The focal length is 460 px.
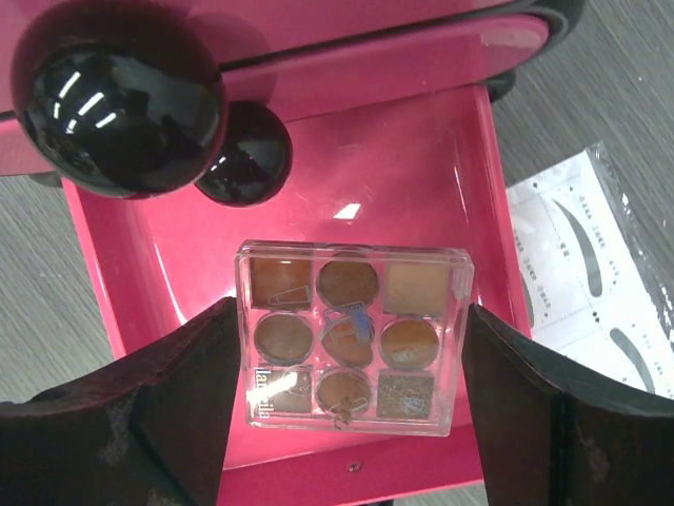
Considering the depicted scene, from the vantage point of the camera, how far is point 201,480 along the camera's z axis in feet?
0.350

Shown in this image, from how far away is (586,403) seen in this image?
66 millimetres

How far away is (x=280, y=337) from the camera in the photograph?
14.0cm

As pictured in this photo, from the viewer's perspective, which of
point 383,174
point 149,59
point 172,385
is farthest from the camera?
point 383,174

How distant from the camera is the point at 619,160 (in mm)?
210

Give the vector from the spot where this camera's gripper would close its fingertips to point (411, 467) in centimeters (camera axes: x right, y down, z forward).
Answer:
(2.7, 7.3, 4.5)

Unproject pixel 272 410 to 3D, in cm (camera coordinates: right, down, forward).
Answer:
(-2.0, 5.0, 14.6)

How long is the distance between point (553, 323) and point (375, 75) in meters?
0.159

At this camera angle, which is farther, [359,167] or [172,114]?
[359,167]

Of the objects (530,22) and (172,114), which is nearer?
(172,114)

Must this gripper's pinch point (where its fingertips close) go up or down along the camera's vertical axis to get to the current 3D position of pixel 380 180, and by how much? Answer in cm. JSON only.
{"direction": "up", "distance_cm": 5.3}

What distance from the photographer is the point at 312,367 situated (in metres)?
0.142

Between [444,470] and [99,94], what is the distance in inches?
7.22

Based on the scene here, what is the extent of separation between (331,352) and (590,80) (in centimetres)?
17.9

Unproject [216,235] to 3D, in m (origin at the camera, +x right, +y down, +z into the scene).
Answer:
(-0.059, -0.008, 0.226)

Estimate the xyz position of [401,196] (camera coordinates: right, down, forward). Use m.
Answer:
(0.030, -0.026, 0.210)

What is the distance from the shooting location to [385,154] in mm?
208

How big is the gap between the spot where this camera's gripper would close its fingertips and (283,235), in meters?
0.079

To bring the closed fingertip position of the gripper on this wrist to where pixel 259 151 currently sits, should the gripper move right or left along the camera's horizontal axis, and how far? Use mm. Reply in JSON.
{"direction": "left", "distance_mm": 25}

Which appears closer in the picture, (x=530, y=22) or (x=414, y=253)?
(x=530, y=22)

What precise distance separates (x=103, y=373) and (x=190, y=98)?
0.056 meters

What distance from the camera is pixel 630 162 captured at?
209mm

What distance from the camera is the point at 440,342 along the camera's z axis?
0.137m

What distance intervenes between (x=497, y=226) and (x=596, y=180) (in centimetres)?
7.2

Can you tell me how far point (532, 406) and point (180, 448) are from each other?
71 millimetres

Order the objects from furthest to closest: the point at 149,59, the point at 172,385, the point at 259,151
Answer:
1. the point at 259,151
2. the point at 172,385
3. the point at 149,59

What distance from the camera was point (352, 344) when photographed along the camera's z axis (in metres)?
0.139
